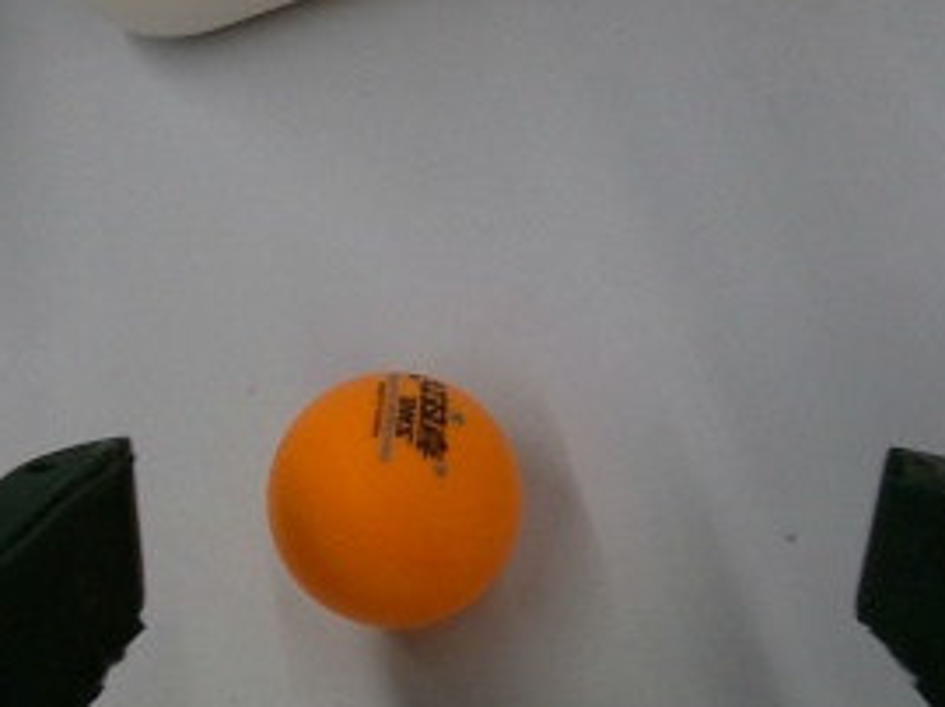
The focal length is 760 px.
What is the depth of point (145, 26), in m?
0.18
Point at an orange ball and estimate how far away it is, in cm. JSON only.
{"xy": [393, 477], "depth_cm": 10.6}
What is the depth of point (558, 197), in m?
0.16
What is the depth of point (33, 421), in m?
0.16
